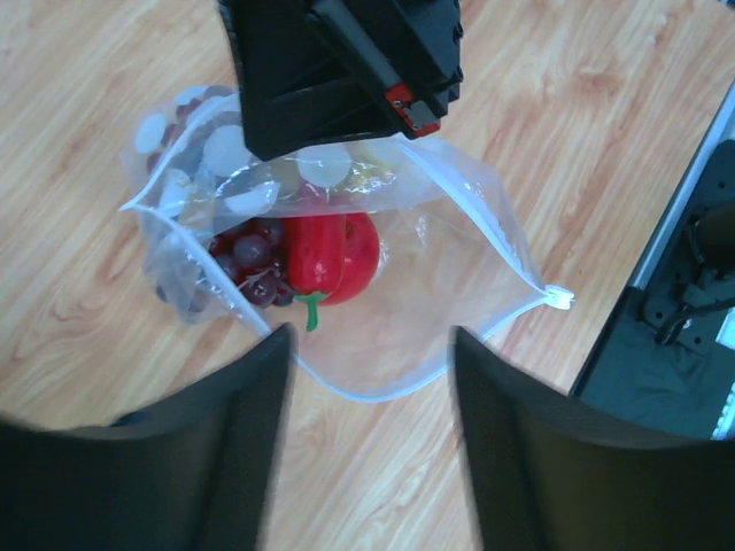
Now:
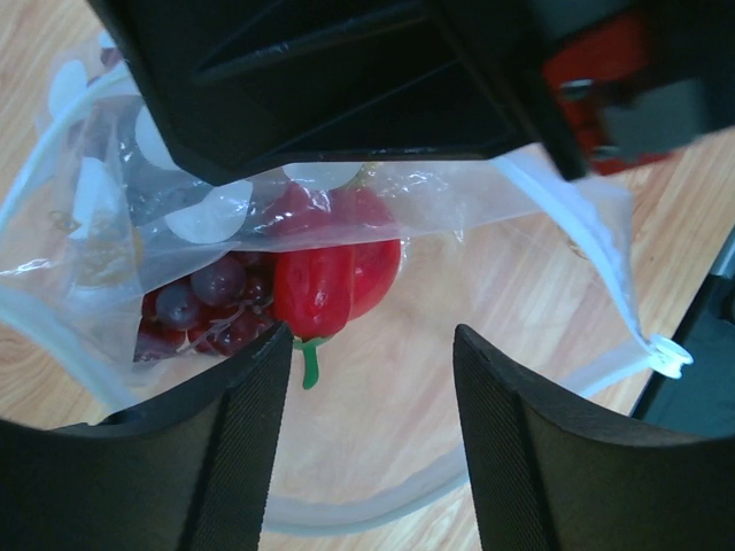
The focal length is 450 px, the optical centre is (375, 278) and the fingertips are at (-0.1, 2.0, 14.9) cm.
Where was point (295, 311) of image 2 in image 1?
[302, 273]
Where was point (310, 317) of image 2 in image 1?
[313, 277]
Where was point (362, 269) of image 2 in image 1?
[350, 258]
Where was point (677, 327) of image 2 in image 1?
[602, 326]
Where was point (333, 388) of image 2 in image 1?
[329, 364]
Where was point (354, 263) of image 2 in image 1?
[344, 249]
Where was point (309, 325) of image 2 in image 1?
[311, 283]
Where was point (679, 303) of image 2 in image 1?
[603, 307]
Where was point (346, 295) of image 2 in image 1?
[338, 268]
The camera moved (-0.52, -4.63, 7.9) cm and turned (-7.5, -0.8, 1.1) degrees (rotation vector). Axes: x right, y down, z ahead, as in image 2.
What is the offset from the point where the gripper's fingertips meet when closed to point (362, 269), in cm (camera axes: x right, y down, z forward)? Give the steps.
Same point in image 1: (350, 258)
Lens distortion: small
With the camera's turn undone = (350, 258) rotated by (7.5, 0.8, -1.1) degrees = (355, 199)
Shift in y = 199 - 269 = -70 px
Pixels from centre = 199 - 278 = -79 px
Depth = (focal length * move down - pixels from centre * move ahead) / shift = (450 * (-4.63) - (-79) * 7.9) / (-70) = (-2083.5 - (-624.1)) / (-70) = -1459.4 / (-70) = 20.8 cm
Right of the camera = (x - centre x) * depth / focal length = (362 - 375) * 20.8 / 450 = -0.6 cm
Down from the camera = (y - centre y) * depth / focal length = (269 - 278) * 20.8 / 450 = -0.4 cm
From the fingertips = (right, down, depth) - fingertips = (-0.6, -0.4, 20.8) - (-0.1, 2.0, 14.9) = (-0.5, -2.4, 5.9) cm
Would the fingertips close on that exact spot? no
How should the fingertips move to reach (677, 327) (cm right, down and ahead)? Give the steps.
Same point in image 1: (602, 326)
Lens distortion: small
With the camera's turn undone = (602, 326) rotated by (7.5, 0.8, -1.1) degrees = (609, 263)
Shift in x = 609 - 677 = -68 px
Pixels from centre = 609 - 375 = 234 px
Depth = (focal length * move right - pixels from centre * move ahead) / shift = (450 * (-0.52) - 234 * 7.9) / (-68) = (-234 - 1848.6) / (-68) = -2082.6 / (-68) = 30.6 cm
Right of the camera ~ 20.8 cm
Down from the camera ~ 3.4 cm
From the fingertips = (right, down, depth) - fingertips = (20.8, 3.4, 30.6) - (-0.1, 2.0, 14.9) = (20.9, 1.4, 15.7) cm
Would the fingertips close on that exact spot? no
